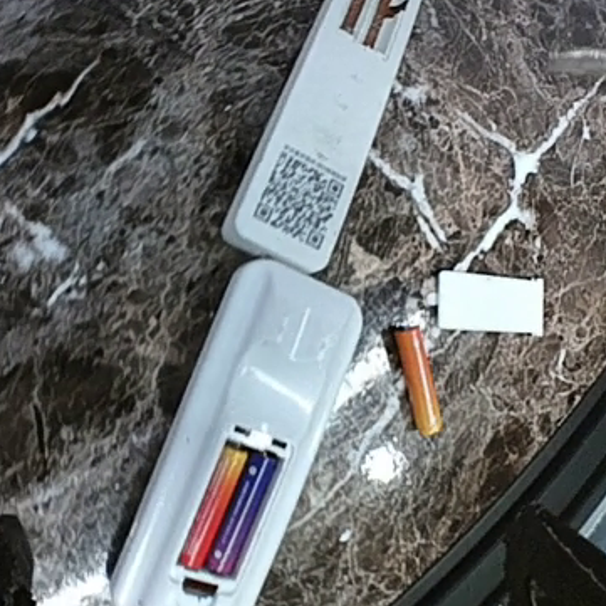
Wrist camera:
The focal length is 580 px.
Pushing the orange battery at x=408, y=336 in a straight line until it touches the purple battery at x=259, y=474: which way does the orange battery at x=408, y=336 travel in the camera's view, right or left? Left.
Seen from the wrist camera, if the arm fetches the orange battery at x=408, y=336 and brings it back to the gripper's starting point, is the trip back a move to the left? Yes.
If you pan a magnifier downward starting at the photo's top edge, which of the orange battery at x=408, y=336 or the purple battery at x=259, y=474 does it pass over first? The orange battery.
